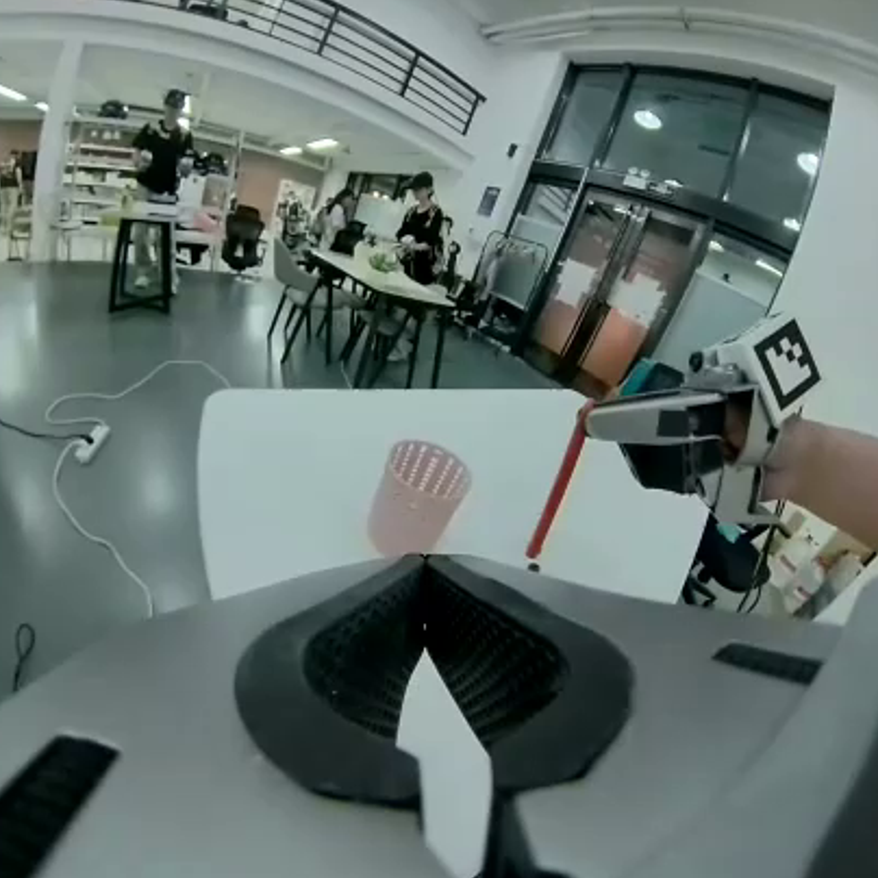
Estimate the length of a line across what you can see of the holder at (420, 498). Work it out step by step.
Actual size ≈ 7.6 cm
Edge pixels: (379, 489), (452, 514)
Size in the image = √((452 - 379)² + (514 - 489)²) = 77 px
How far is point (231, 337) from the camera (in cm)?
226.0
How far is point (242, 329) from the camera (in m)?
2.466
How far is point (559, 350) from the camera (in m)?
4.081
